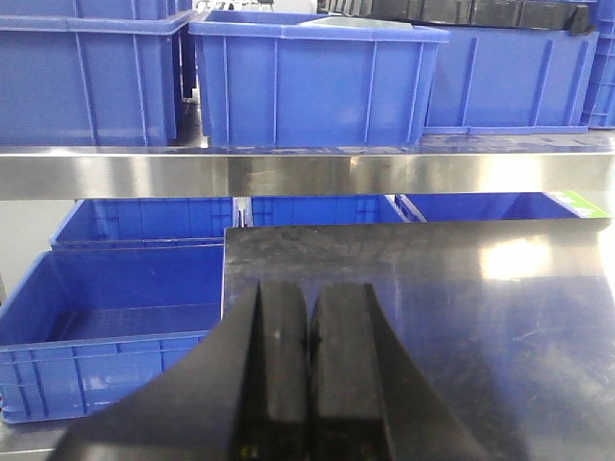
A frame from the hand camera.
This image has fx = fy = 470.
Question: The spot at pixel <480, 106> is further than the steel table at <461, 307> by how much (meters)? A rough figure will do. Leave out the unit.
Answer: 0.30

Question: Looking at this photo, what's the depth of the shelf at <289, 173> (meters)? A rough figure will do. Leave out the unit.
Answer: 0.62

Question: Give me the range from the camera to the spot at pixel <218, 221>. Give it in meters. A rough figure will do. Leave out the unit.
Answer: 1.44

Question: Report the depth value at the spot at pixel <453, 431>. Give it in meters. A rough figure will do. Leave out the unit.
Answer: 0.07

